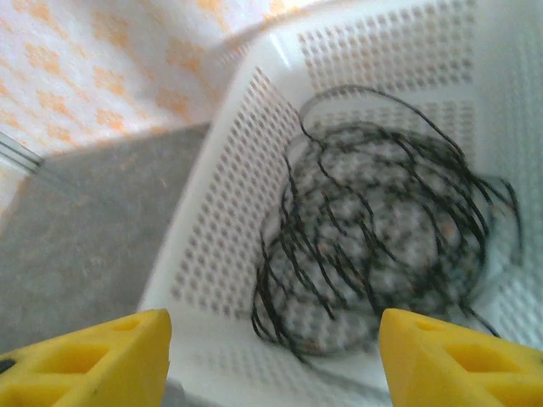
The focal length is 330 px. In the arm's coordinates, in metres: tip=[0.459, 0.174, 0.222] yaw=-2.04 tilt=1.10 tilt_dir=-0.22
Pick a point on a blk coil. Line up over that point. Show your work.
Blk coil: pixel (382, 246)
Where the gripper would land: (388, 383)
Offset right in the picture ≈ 0.014 m
Offset up in the picture ≈ 0.102 m
Picture right, in the arm's axes = (cos(yaw), sin(yaw)) = (cos(-2.04), sin(-2.04)) = (-0.452, -0.892)
Picture up, in the arm's axes = (-sin(yaw), cos(yaw)) = (0.892, -0.452)
Move = offset right * picture right + offset up * picture up = 0.014 * (-0.452, -0.892) + 0.102 * (0.892, -0.452) = (0.085, -0.059) m
Target = tip + move = (0.459, 0.174) + (0.085, -0.059) = (0.544, 0.115) m
Length of the move = sqrt(0.085^2 + (-0.059)^2) = 0.103 m
Lined up before moving (within 0.02 m)? 0.103 >= 0.02, so no
